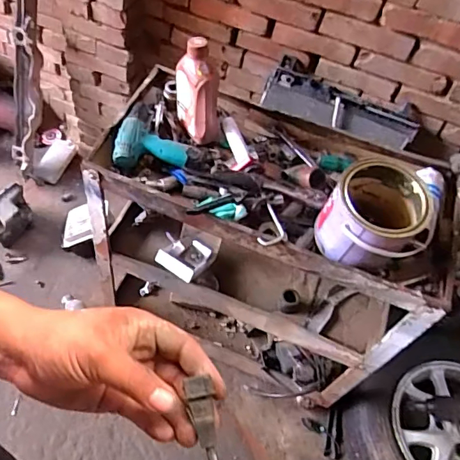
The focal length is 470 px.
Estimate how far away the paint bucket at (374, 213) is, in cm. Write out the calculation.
Edge pixels: (313, 224), (435, 224)
Actual span: about 22.5 cm
Span in pixels = 435 - 313 = 122 px
Distance from the camera = focal length * actual span / span in pixels = 470 * 22.5 / 122 = 86.7 cm
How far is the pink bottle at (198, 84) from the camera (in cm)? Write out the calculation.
Edge pixels: (196, 36), (199, 144)
Actual span: about 23.7 cm
Span in pixels = sqrt((199 - 196)^2 + (144 - 36)^2) = 108 px
Distance from the camera = focal length * actual span / span in pixels = 470 * 23.7 / 108 = 103.1 cm
